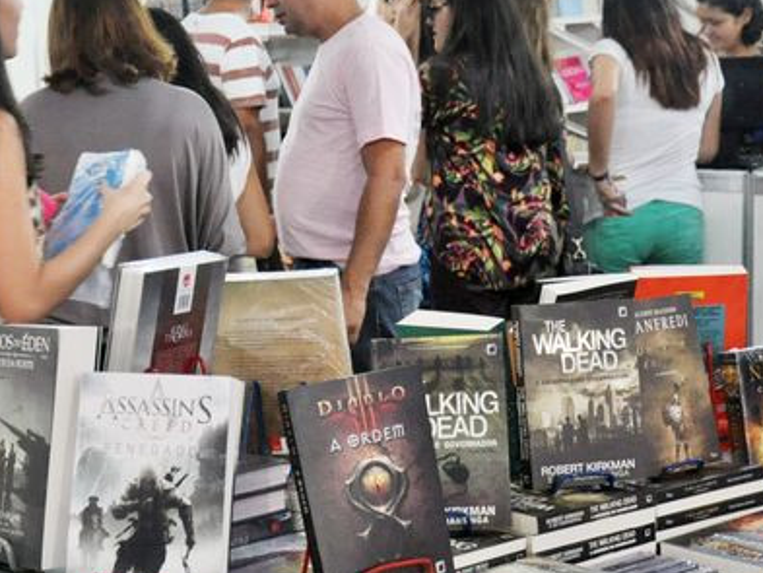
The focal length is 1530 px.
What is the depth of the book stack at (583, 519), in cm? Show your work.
Edges: (510, 528), (656, 520)
Actual size ≈ 17.9 cm
Size in pixels = √((656 - 510)² + (528 - 520)²) = 146 px
Distance = focal length × actual size / size in pixels = 1530 × 17.9 / 146 = 187.6 cm
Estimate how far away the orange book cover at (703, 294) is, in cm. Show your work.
Edges: (633, 296), (749, 296)
Actual size ≈ 18.3 cm
Size in pixels = 749 - 633 = 116 px
Distance = focal length × actual size / size in pixels = 1530 × 18.3 / 116 = 241.4 cm
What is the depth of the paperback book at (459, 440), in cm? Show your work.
Edges: (454, 335), (455, 532)
Actual size ≈ 23.5 cm
Size in pixels = √((455 - 454)² + (532 - 335)²) = 197 px
Distance = focal length × actual size / size in pixels = 1530 × 23.5 / 197 = 182.5 cm
